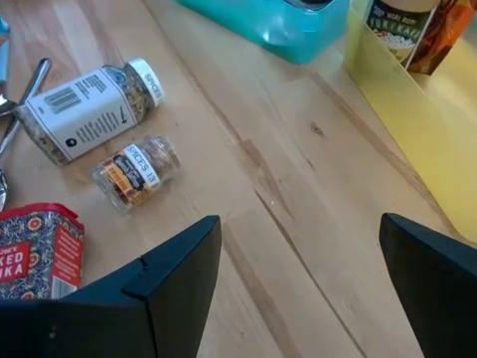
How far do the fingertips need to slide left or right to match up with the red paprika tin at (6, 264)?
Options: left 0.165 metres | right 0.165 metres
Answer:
left 0.165 metres
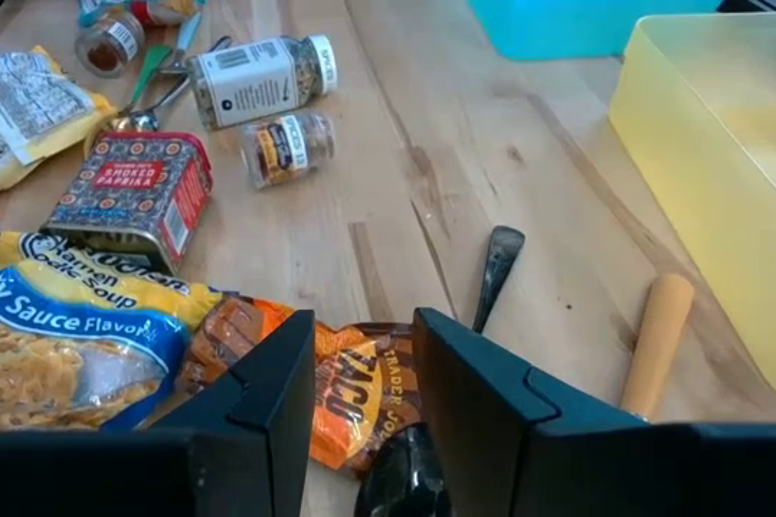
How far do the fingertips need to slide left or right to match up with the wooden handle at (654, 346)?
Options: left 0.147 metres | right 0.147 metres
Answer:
right 0.147 metres
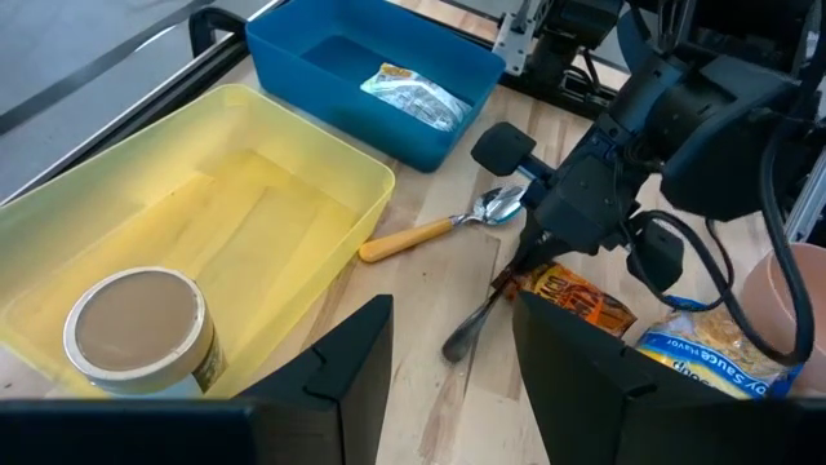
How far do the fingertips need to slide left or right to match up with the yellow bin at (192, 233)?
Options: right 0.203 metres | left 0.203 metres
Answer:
left 0.203 metres
